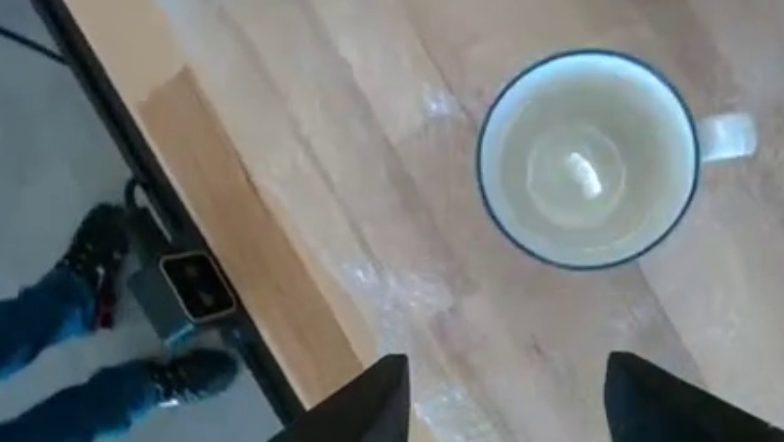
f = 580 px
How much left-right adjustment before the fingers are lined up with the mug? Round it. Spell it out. six centimetres to the right
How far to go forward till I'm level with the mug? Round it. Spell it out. twenty-three centimetres
